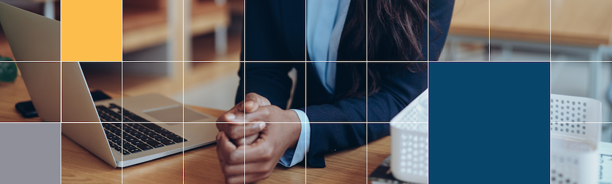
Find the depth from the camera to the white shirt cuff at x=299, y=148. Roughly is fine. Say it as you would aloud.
twenty-five inches

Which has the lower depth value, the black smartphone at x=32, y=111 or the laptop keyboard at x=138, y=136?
the laptop keyboard

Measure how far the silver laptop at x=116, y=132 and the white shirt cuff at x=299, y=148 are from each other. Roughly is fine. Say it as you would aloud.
eleven inches

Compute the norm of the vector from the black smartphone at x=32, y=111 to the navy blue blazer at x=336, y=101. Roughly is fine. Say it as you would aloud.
twenty-one inches

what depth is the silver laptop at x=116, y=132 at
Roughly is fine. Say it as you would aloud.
twenty-seven inches

